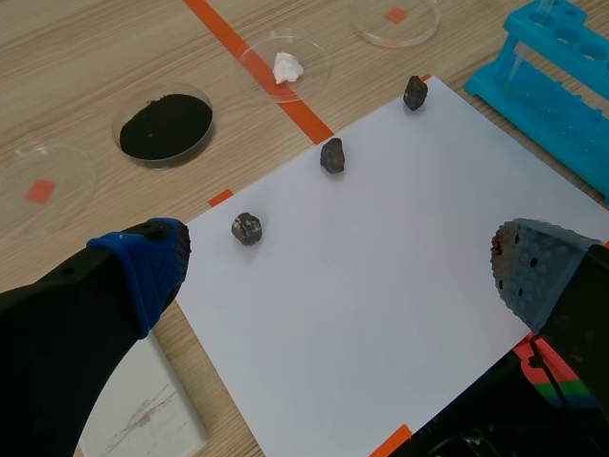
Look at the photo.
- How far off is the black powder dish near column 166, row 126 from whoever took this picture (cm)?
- 33 centimeters.
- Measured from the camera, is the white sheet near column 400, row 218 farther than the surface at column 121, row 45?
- No.
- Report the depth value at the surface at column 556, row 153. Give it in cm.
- 29 centimeters.
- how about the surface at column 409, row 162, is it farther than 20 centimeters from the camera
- Yes.
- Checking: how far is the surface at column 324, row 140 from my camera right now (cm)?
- 32 centimeters.
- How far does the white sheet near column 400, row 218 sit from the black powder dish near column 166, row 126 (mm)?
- 218 millimeters.
